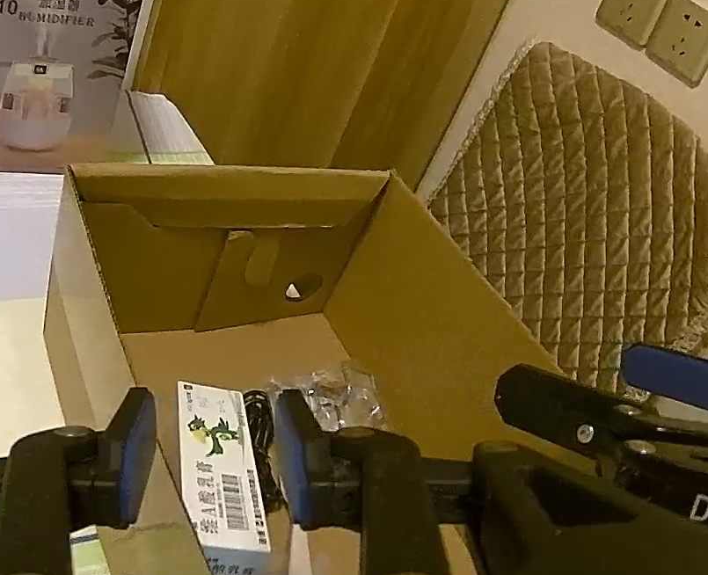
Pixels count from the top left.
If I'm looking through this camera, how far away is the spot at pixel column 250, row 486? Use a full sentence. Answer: The z-distance from the camera to the spot at pixel column 250, row 486 is 300 millimetres.
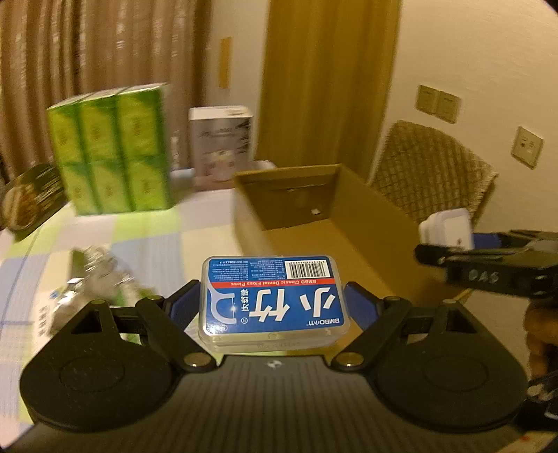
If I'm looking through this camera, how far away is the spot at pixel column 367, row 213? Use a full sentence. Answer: The z-distance from the camera to the spot at pixel column 367, row 213 is 432 millimetres.
